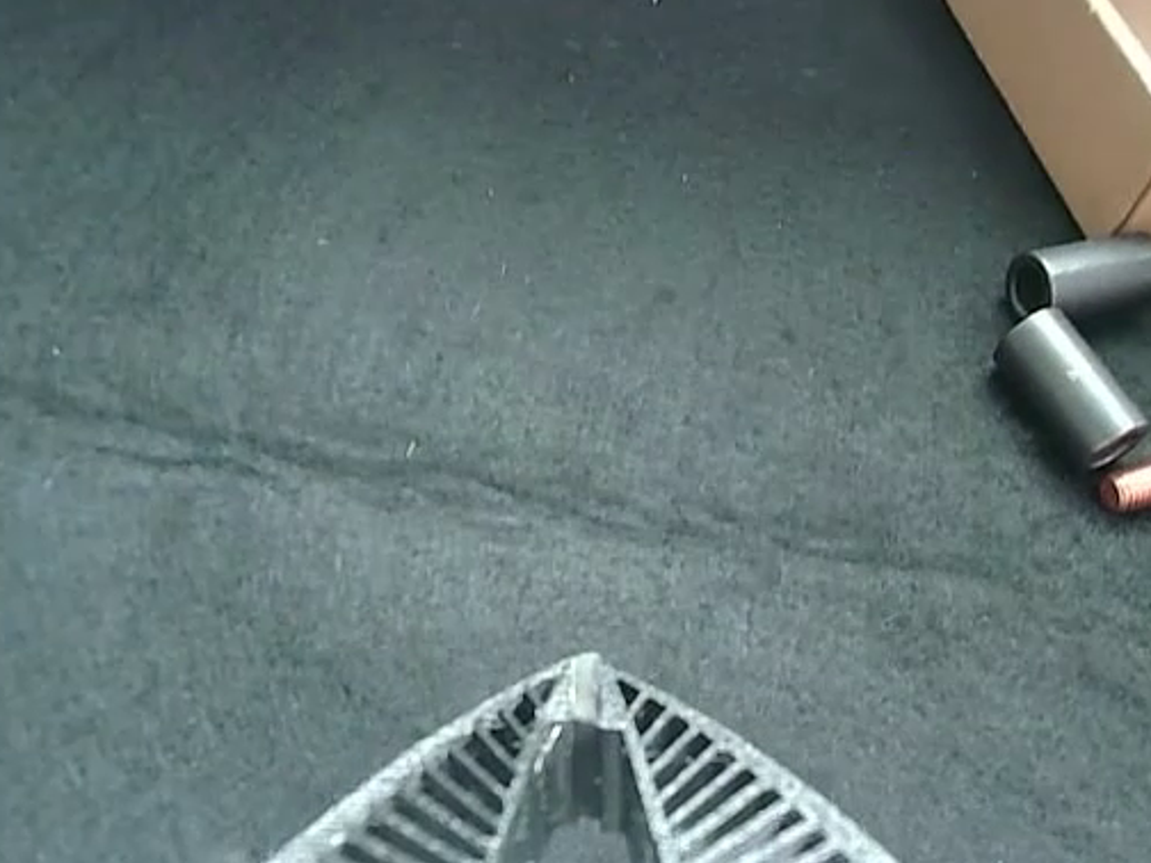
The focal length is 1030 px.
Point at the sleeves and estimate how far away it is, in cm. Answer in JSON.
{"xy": [1069, 384], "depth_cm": 21.4}
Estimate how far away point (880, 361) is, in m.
0.223
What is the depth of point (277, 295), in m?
0.205
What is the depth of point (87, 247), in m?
0.202
